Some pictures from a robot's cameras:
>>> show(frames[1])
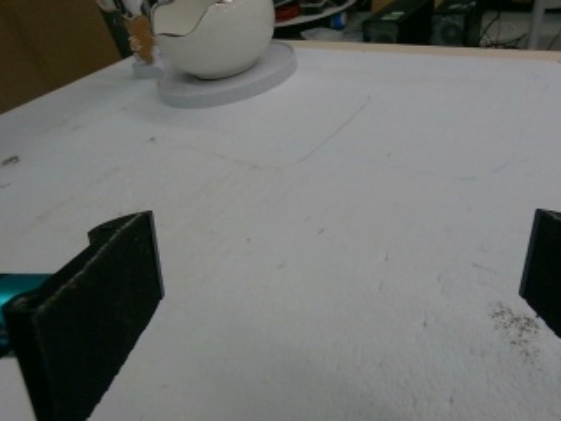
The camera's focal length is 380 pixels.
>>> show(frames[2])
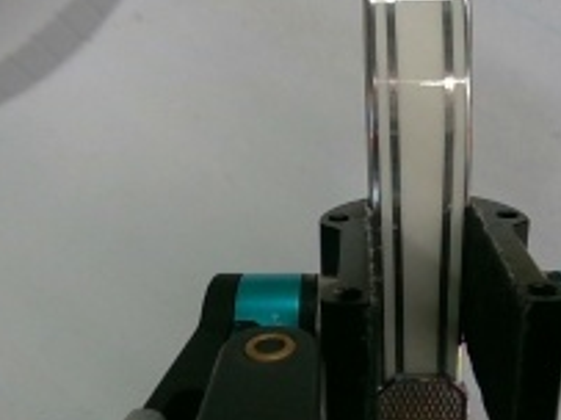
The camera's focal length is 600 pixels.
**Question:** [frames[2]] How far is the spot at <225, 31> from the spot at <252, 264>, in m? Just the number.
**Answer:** 0.076

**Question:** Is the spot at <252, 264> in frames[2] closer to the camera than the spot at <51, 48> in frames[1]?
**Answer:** yes

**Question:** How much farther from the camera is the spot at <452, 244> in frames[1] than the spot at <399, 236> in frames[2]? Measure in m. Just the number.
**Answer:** 0.103

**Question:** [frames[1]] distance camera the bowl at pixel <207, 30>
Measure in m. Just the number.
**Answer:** 0.369

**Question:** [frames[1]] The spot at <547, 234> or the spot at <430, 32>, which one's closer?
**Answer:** spot at <547, 234>

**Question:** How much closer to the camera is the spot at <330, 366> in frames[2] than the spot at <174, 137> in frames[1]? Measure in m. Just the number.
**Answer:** 0.287

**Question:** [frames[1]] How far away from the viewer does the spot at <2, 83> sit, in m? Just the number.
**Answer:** 1.627

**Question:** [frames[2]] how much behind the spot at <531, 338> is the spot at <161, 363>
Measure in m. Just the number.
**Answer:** 0.100

